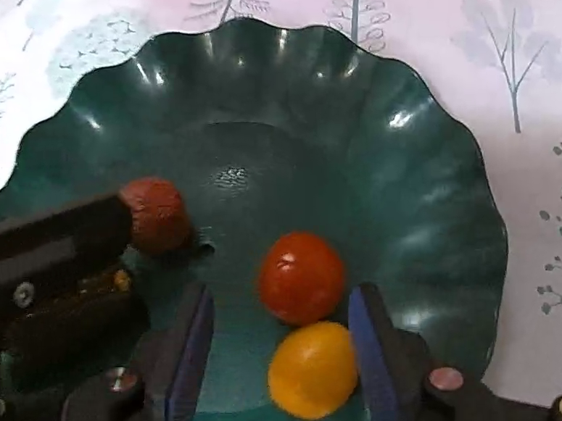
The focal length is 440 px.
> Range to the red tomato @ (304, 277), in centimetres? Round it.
About 15cm.
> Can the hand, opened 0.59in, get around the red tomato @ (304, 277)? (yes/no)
No.
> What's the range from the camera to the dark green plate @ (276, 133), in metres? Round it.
About 0.21m.
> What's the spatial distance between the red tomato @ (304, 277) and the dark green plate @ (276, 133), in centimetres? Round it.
About 8cm.
